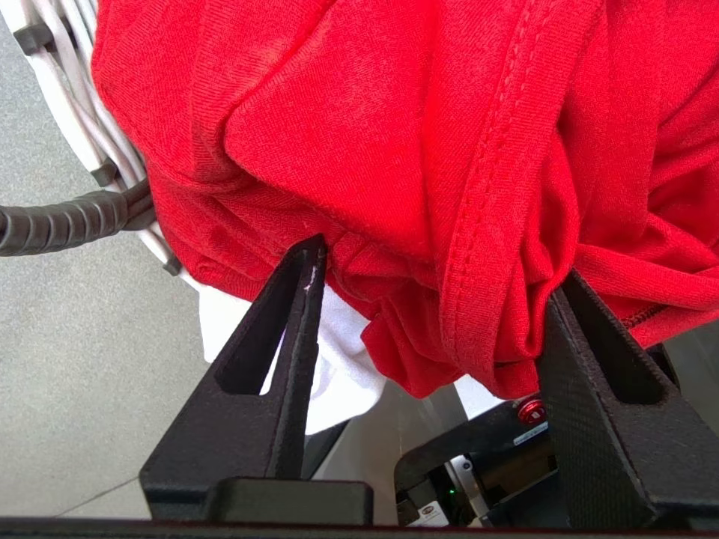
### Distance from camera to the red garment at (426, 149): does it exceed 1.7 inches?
Yes.

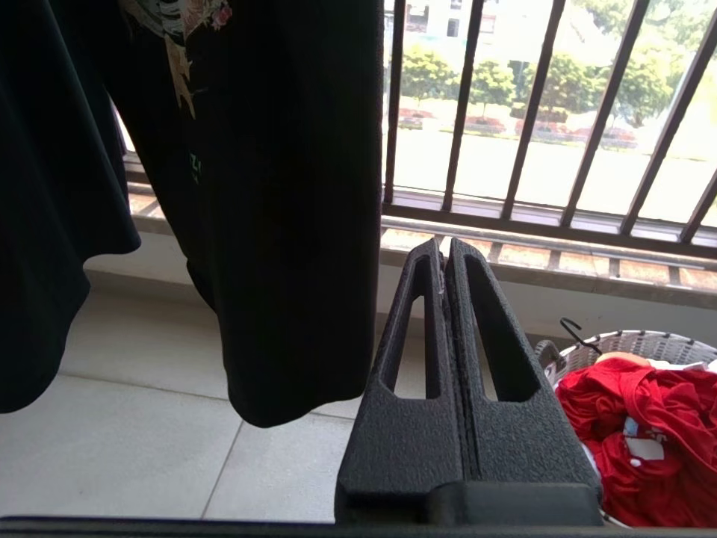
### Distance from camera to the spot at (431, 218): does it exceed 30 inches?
Yes.

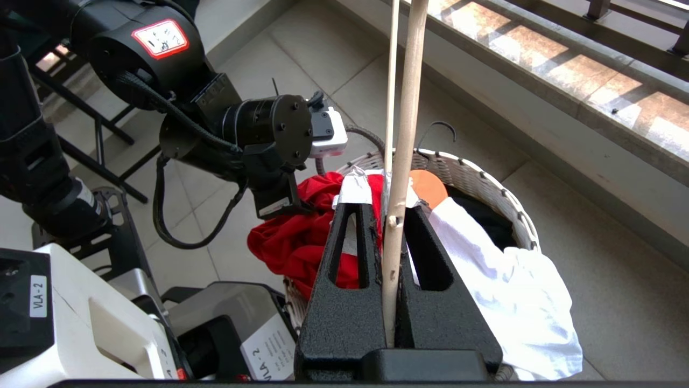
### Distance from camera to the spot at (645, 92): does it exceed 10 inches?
Yes.

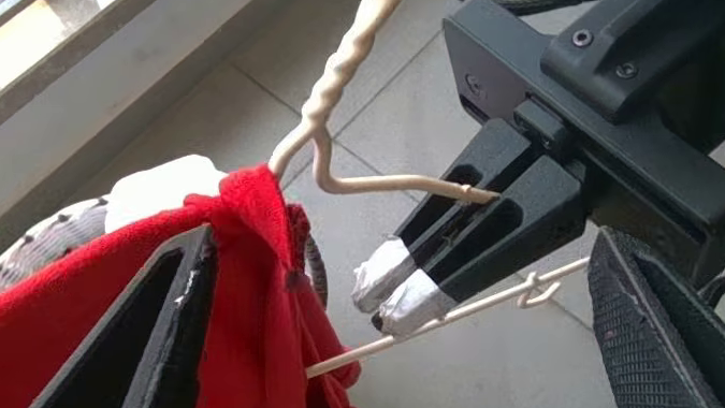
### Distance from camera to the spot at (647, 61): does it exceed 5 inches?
Yes.

